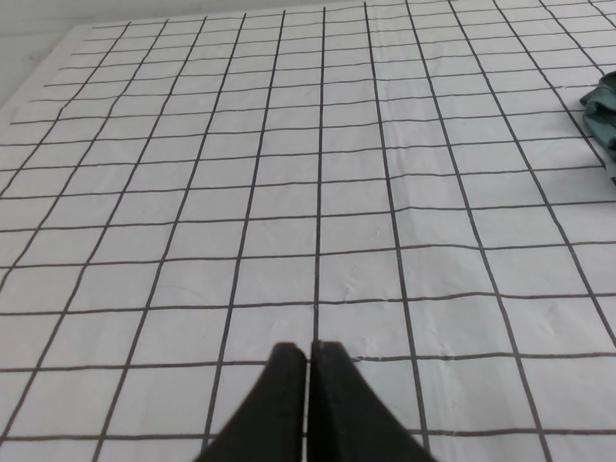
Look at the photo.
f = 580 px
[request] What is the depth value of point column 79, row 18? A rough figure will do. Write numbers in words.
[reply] Seven hundred twenty-six millimetres.
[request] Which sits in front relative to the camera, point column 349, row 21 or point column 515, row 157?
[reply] Point column 515, row 157.
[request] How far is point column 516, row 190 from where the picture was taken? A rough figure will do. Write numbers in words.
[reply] Three hundred seventy-four millimetres.
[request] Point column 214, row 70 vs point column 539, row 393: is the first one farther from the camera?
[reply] Yes.
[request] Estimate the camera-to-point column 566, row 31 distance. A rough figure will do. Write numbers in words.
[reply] Five hundred sixty millimetres.
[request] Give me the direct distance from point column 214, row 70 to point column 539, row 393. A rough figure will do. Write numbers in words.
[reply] Four hundred twenty-seven millimetres.
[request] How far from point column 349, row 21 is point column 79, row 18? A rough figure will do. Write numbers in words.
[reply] Three hundred forty-five millimetres.
